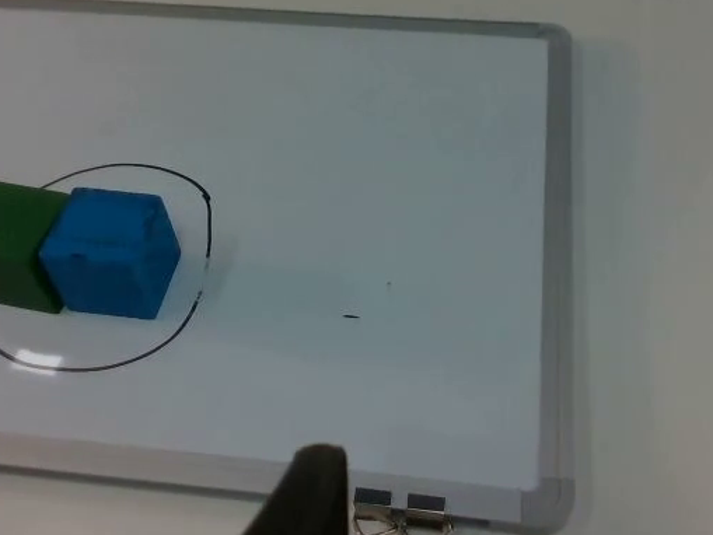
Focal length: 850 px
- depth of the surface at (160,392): 43.7 cm
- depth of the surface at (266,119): 57.0 cm
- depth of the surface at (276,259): 48.9 cm
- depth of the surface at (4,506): 40.8 cm
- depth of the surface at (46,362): 45.5 cm
